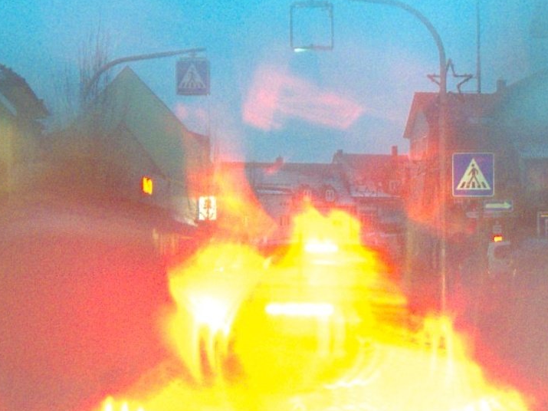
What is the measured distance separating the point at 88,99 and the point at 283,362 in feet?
82.1

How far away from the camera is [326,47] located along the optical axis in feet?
73.2

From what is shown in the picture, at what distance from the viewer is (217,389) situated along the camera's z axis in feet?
14.2

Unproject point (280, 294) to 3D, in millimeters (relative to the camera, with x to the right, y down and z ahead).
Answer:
(23, 325, 4700)

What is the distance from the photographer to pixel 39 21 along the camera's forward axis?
28617 millimetres

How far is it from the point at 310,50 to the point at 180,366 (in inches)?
719

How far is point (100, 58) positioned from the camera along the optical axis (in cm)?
3360

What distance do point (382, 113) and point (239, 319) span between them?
1770 cm

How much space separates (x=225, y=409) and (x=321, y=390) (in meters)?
0.34

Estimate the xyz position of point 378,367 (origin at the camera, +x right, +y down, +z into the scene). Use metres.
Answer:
(0.37, 0.55, 4.34)

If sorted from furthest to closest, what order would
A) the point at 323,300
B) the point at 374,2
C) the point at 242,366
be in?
1. the point at 374,2
2. the point at 323,300
3. the point at 242,366

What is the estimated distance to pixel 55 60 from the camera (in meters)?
28.7

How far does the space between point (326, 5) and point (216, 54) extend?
673cm

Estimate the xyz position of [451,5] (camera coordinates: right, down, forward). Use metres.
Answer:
(3.16, -3.39, 22.08)

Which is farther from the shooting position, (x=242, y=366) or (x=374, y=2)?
(x=374, y=2)

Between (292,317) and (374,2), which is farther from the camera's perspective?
(374,2)

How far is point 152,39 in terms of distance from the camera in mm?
28869

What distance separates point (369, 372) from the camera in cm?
434

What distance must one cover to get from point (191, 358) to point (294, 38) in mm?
18341

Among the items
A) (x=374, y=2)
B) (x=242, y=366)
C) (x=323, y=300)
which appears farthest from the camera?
(x=374, y=2)

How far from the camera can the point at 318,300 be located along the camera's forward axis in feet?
15.3

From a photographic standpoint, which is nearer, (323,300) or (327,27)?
(323,300)

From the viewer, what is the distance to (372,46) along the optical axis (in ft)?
73.5
